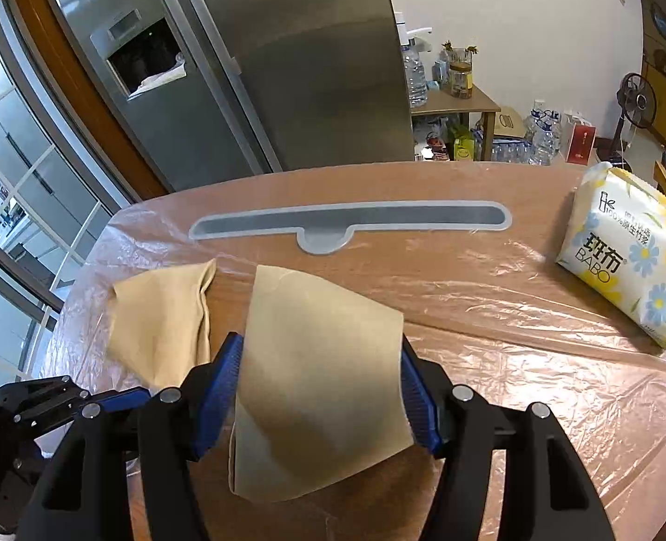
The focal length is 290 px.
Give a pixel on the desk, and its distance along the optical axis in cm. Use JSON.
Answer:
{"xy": [493, 310], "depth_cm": 14.4}

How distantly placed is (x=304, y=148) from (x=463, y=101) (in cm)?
80.2

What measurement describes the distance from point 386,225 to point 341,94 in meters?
0.66

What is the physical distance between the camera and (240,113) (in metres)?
0.69

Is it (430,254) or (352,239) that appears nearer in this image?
(430,254)

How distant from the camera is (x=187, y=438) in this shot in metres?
0.06

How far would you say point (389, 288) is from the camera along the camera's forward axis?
0.17m

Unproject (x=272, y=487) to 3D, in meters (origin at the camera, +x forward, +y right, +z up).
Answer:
(0.083, -0.022, -0.082)

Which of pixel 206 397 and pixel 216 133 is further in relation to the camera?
pixel 216 133

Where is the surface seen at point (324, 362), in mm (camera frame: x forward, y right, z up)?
(84, -3, -28)

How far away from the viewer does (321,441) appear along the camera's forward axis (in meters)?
0.08

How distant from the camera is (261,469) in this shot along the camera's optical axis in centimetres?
8.5

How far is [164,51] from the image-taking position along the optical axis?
0.53m

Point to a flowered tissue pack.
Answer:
[633, 277]

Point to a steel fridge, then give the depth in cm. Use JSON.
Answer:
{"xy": [284, 59], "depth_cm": 57.2}

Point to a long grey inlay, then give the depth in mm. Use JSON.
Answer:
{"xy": [349, 219], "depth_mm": 206}

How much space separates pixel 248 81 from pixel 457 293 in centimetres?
74.6

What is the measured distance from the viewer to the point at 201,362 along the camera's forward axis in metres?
0.17

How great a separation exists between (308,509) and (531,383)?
13.2 centimetres

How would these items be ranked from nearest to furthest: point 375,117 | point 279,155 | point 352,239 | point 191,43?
point 352,239 < point 191,43 < point 375,117 < point 279,155

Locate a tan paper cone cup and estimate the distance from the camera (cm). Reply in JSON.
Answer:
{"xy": [317, 375], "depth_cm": 8.3}

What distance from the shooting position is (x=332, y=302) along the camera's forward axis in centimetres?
9.4
